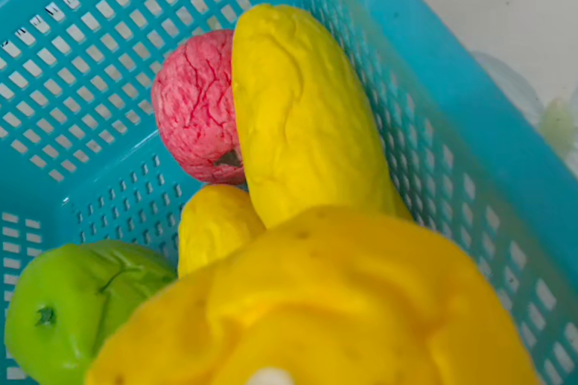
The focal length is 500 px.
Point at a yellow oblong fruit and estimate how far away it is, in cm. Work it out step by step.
Location: (311, 149)
Edge pixels: (240, 144), (367, 99)
Apparent span = √((367 − 240)² + (144 − 99)²) = 135 px
True span ≈ 4.6 cm
Distance = focal length × true span / apparent span = 500 × 4.6 / 135 = 17.0 cm
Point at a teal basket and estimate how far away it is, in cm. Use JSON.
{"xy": [9, 156], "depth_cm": 30.5}
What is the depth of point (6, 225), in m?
0.305
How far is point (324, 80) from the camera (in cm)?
17.1
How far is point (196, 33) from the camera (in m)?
0.298
